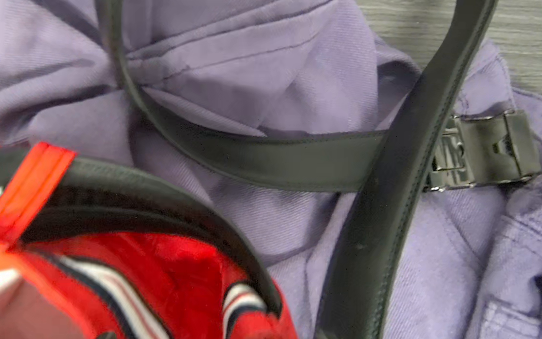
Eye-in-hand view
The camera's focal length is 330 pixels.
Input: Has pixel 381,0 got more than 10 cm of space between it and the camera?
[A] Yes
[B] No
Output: [A]
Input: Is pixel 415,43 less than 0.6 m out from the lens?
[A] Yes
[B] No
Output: [A]
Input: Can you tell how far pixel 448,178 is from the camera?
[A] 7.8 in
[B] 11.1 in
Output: [A]
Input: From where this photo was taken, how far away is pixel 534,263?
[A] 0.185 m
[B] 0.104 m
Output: [A]
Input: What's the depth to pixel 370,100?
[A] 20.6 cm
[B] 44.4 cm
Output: [A]
